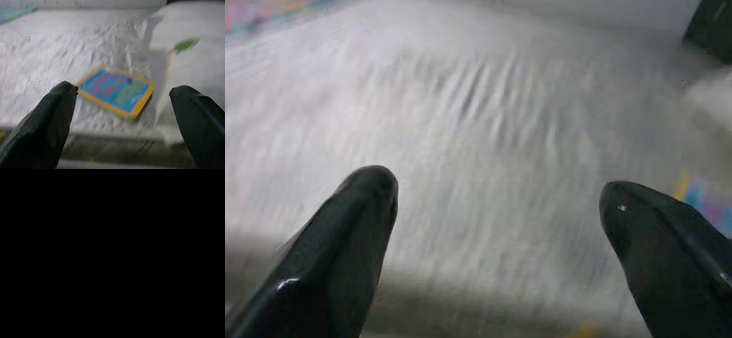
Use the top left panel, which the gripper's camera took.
depth reading for the surface at (5, 126) - 323 millimeters
camera depth of the flat yellow-edged blue picture book at pixel (115, 90) - 415 millimeters
distant one of the surface at (110, 90), the surface at (83, 161) - the surface at (110, 90)
depth at the surface at (122, 78) - 475 millimeters
the surface at (78, 112) camera depth - 351 millimeters
the surface at (104, 88) range from camera - 426 millimeters
the surface at (12, 102) camera range - 388 millimeters
